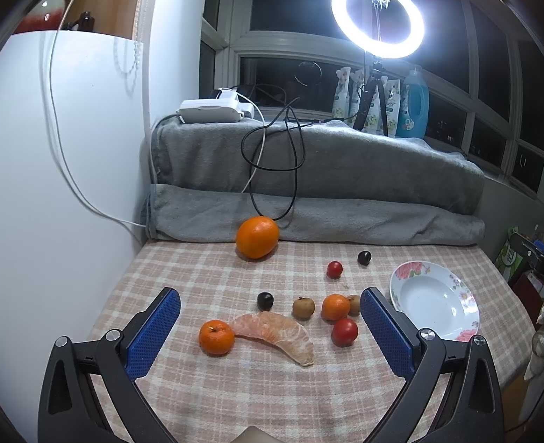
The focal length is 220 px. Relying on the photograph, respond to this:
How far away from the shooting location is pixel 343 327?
21.9 cm

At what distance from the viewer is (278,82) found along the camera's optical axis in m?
0.968

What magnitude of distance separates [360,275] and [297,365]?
0.190m

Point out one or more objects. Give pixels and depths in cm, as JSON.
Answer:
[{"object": "checked tablecloth", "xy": [212, 389], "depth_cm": 16.6}, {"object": "large orange", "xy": [257, 236], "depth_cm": 33.4}, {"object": "grey blanket", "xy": [309, 183], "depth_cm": 40.4}, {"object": "small mandarin", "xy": [216, 337], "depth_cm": 20.0}, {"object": "dark grape", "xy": [265, 301], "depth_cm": 26.4}, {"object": "red tomato", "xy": [344, 332], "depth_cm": 21.5}]

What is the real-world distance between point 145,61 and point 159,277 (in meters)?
0.404

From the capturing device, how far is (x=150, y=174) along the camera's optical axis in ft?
1.308

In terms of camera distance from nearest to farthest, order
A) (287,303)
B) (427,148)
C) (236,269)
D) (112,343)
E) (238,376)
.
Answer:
(112,343) < (238,376) < (287,303) < (236,269) < (427,148)

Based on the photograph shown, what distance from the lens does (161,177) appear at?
0.392 m

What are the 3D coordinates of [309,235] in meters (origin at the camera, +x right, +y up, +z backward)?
(0.069, -0.025, -0.392)

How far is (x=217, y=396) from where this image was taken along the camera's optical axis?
0.523ft

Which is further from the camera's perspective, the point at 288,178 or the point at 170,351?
the point at 288,178

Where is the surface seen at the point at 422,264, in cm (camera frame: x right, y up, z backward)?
(26.4, -7.4, -30.2)

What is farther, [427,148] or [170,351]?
[427,148]

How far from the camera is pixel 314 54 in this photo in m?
0.826

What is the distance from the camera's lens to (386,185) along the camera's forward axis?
397 mm

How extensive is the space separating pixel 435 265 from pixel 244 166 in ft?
1.307

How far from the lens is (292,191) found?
413 mm

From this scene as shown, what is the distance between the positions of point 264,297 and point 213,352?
9.9cm
